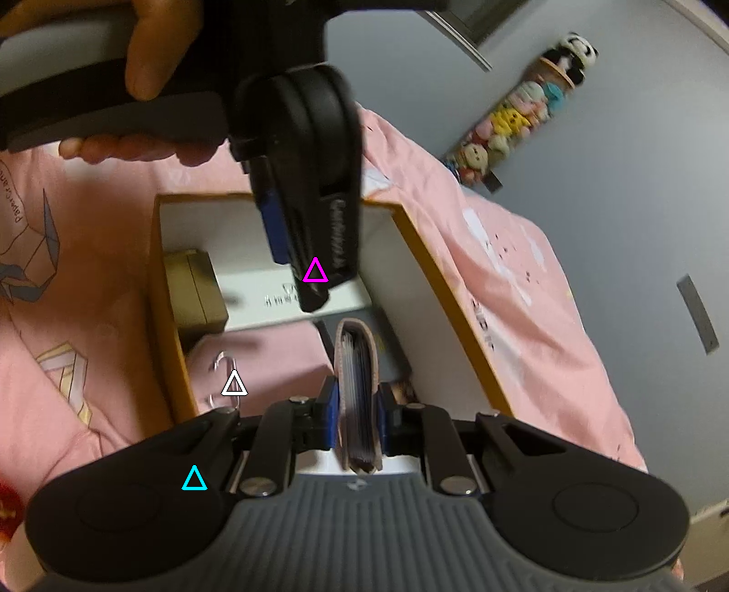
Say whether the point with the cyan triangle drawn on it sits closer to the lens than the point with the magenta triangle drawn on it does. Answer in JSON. {"value": true}
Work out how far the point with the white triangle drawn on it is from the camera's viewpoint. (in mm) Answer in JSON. {"value_mm": 207}
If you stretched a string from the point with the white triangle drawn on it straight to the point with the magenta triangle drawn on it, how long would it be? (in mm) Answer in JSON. {"value_mm": 122}
